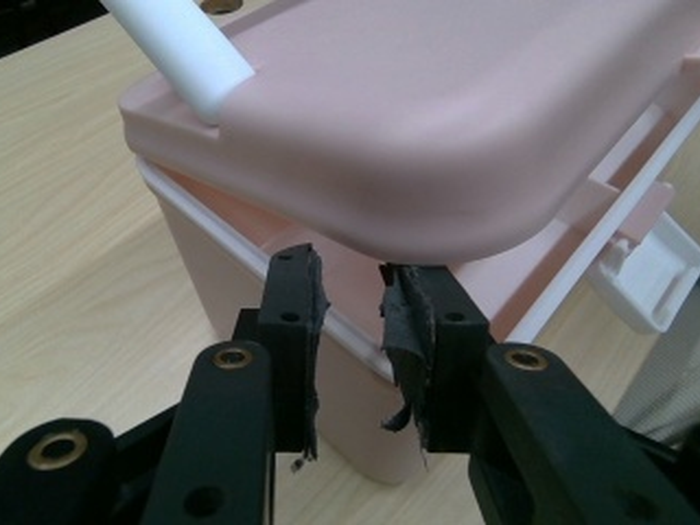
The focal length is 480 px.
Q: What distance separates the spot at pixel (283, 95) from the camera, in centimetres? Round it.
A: 12 centimetres from the camera.
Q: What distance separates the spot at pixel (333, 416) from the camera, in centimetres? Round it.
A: 20 centimetres from the camera.
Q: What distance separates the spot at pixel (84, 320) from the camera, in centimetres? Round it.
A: 28 centimetres from the camera.
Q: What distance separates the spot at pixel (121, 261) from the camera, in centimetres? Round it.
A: 30 centimetres from the camera.
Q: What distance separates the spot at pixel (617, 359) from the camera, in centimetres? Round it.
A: 28 centimetres from the camera.
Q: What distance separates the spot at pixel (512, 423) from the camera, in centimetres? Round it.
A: 6 centimetres from the camera.
